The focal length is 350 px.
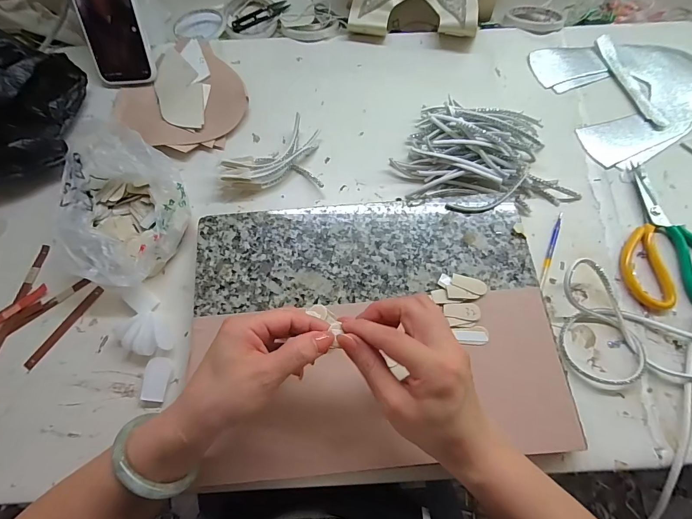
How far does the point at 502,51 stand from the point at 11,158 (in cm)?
69.4

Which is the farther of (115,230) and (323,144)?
(323,144)

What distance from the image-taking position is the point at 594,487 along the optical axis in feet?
3.173

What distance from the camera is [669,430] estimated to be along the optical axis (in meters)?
0.364

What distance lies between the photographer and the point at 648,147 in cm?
47.9

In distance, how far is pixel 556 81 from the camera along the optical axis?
518mm

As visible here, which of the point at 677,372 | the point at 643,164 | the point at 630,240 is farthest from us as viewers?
the point at 643,164

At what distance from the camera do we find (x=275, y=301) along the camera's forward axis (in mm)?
375

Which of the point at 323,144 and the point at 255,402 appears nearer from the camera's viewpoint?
the point at 255,402

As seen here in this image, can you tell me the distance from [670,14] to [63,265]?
3.209 ft

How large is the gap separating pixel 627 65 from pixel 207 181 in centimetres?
62.6

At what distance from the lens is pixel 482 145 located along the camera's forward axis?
16.78 inches

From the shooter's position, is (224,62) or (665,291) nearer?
(665,291)

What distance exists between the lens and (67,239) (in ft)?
1.245

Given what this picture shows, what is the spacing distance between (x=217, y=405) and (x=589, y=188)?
49.6cm

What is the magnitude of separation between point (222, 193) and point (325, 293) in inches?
7.67

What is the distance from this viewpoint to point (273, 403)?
0.330 metres

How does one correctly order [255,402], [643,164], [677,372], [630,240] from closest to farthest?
[255,402], [677,372], [630,240], [643,164]

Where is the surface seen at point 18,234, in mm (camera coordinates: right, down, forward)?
(-407, -31, 415)

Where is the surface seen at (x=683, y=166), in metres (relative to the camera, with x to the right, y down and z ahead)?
(0.440, -0.121, 0.469)

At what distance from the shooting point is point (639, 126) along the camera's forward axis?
0.491 m

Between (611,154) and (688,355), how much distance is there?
0.260 meters

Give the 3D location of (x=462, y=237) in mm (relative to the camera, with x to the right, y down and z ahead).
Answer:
(133, -24, 405)
